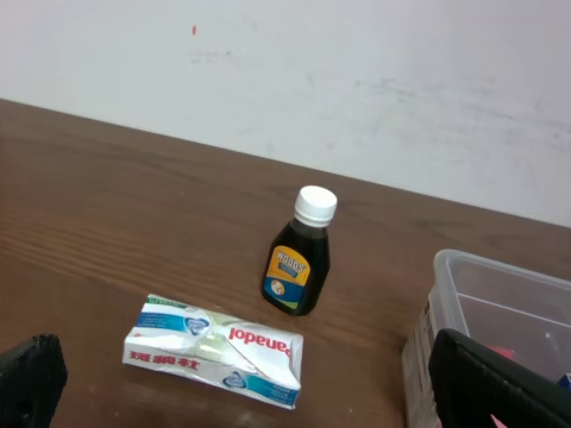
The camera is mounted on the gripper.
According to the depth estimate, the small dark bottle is 0.315 m from the camera.
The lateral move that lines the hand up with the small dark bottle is 0.048 m right.
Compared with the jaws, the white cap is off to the right.
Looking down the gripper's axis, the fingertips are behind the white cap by 0.192 m.
